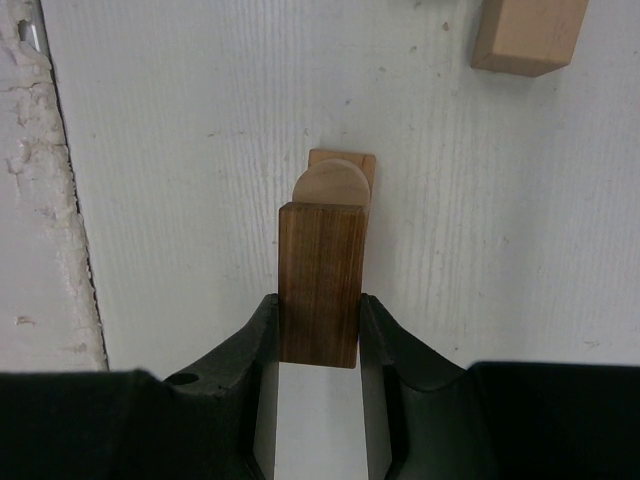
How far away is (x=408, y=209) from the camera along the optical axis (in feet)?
0.619

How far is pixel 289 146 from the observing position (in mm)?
186

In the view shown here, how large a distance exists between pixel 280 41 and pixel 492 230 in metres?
0.131

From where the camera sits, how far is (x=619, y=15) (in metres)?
0.161

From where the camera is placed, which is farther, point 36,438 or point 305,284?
point 305,284

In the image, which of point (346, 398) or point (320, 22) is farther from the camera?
point (346, 398)

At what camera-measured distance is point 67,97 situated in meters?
0.190

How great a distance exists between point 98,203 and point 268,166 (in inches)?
3.66

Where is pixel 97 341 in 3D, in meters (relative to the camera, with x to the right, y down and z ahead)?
(-0.131, 0.054, 0.221)

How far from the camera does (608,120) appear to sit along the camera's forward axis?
0.561ft

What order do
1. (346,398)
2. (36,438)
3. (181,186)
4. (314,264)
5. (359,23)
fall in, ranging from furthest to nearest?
(346,398) → (181,186) → (359,23) → (314,264) → (36,438)

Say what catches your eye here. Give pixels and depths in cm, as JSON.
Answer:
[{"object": "brown block", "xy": [320, 264], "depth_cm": 13.3}]

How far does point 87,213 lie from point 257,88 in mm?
112

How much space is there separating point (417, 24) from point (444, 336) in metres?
0.148

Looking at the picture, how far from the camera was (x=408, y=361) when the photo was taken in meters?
0.083

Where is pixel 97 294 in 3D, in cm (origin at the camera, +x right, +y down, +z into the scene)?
(-12.8, 2.7, 21.6)

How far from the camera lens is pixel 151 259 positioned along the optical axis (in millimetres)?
207

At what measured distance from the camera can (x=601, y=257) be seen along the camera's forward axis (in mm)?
185
